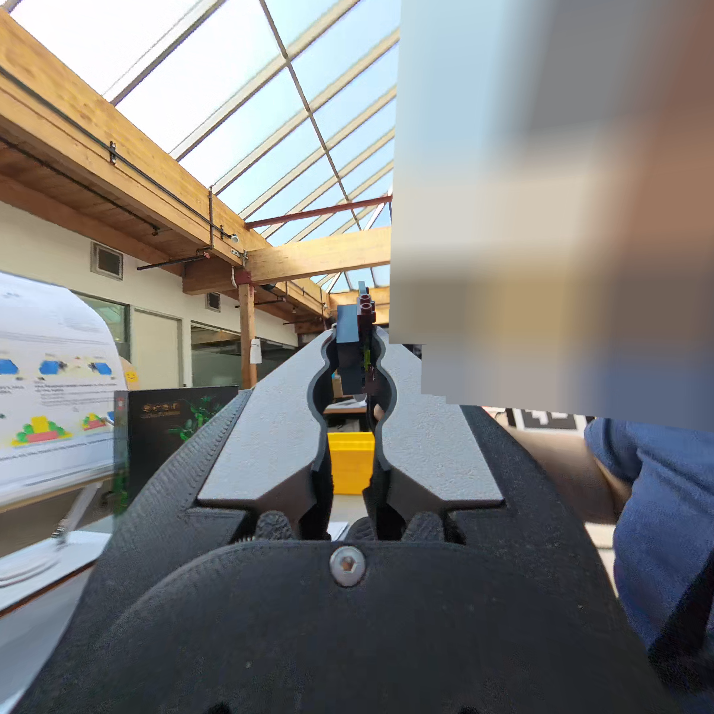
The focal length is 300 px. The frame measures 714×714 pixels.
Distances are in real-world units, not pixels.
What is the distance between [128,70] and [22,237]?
2.134 m

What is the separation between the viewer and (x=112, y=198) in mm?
3646

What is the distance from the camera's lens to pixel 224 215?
15.822 ft

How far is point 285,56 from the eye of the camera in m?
3.678

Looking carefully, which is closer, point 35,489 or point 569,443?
point 569,443

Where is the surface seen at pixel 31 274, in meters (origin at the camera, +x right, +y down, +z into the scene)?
(-3.697, -0.939, 3.398)

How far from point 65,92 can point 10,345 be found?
12.597 feet

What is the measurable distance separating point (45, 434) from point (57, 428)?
18 millimetres

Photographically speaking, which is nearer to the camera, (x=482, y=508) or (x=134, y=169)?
(x=482, y=508)

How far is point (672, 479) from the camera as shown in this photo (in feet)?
0.677

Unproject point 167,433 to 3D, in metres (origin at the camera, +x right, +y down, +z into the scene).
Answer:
(-0.318, 0.129, 0.502)

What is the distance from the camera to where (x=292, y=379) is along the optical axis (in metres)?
0.099

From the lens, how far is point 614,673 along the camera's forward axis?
4.1 centimetres

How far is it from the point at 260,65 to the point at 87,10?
5.513 feet

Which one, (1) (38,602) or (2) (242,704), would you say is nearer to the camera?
(2) (242,704)

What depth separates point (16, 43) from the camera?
2.367 meters

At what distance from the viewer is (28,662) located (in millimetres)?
296
